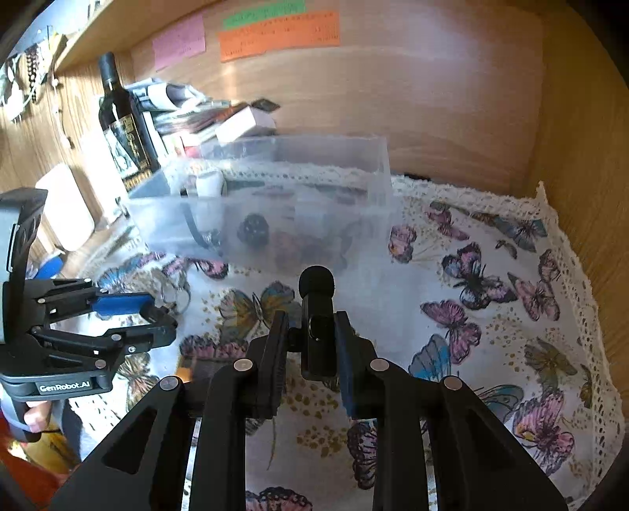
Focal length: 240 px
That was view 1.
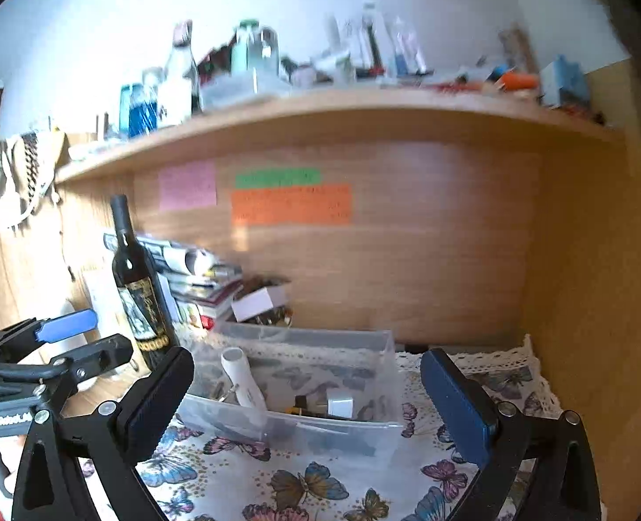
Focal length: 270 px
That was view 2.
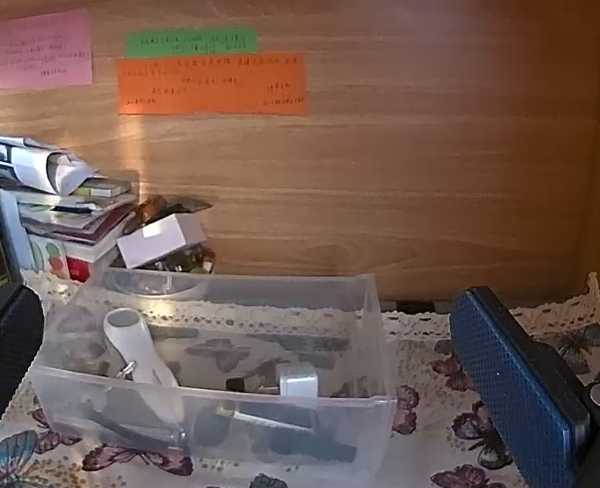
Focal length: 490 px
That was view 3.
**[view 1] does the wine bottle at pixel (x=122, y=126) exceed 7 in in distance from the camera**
yes

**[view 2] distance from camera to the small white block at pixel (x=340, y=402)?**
It's 10.8 in away.

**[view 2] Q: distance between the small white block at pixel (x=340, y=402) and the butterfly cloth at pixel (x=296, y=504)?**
approx 5.0 in

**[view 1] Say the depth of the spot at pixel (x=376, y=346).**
5.9 in from the camera.

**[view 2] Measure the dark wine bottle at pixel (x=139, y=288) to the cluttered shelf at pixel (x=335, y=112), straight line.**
It comes to 13.3 in.

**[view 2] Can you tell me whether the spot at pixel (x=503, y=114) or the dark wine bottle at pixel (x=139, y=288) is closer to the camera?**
The spot at pixel (x=503, y=114).

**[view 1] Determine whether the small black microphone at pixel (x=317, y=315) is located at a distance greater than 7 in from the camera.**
no

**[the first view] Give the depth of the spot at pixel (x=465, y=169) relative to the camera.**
It's 11.9 in away.

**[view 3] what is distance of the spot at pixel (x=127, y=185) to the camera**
Estimated at 20.3 in.

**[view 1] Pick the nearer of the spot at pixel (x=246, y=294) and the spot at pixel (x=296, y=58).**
The spot at pixel (x=246, y=294), I think.

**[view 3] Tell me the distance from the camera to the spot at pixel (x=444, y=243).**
Looks like 20.1 in.

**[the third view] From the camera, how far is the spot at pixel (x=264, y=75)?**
Somewhere near 18.0 in.

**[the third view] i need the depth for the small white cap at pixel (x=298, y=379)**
The depth is 14.0 in.

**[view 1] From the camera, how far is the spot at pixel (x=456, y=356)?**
Close to 5.3 in.

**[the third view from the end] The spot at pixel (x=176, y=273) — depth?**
Approximately 8.3 in.

